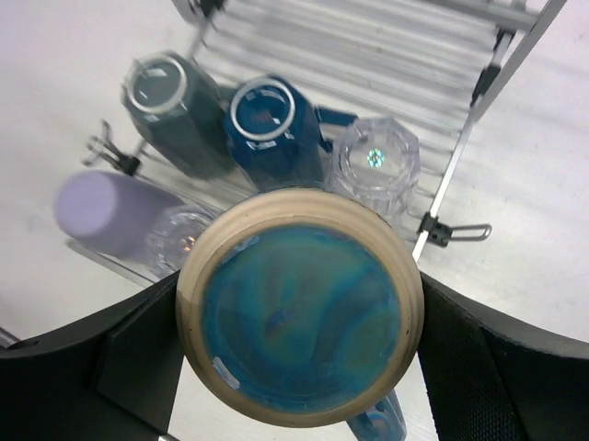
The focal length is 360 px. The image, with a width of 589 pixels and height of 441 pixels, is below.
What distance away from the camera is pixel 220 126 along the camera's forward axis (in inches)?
12.12

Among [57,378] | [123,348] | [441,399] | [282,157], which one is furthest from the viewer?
[282,157]

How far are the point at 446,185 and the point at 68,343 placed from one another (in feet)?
1.01

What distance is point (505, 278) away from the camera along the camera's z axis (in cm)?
36.3

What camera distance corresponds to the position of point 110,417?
80 millimetres

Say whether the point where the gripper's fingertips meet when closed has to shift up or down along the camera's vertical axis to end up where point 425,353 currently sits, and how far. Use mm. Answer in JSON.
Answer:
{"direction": "down", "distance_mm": 24}

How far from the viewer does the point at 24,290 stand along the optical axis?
0.43 meters

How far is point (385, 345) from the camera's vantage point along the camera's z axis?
10.9 cm

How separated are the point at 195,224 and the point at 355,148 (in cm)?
13.3

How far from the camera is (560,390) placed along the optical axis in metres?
0.06

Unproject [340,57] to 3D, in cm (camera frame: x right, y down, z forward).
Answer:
(4.7, -20.4, 43.5)

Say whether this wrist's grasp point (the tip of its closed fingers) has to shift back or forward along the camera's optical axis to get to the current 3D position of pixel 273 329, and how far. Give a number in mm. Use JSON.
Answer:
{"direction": "back", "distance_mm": 41}

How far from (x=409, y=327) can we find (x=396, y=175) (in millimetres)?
171

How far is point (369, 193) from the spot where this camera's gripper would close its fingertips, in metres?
0.13

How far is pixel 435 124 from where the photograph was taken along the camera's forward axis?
40.3 centimetres

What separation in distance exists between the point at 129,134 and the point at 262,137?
0.918ft

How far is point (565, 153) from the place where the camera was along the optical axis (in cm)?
37.9

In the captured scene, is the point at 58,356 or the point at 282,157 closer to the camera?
the point at 58,356

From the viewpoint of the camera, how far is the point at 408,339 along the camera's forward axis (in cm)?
11.0

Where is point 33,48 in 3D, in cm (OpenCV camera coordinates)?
(-37.5, -24.9, 50.0)

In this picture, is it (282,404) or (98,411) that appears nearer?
(98,411)

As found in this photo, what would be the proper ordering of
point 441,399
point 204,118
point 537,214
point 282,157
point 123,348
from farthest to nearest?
1. point 537,214
2. point 204,118
3. point 282,157
4. point 441,399
5. point 123,348

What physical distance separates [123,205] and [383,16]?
0.38 meters

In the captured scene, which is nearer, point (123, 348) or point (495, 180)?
point (123, 348)

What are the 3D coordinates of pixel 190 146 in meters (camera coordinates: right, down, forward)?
(-0.093, -0.067, 0.302)

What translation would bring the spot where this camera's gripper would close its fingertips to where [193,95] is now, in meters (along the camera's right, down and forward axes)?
(-0.080, -0.117, 0.123)

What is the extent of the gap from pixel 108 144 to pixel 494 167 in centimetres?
39.3
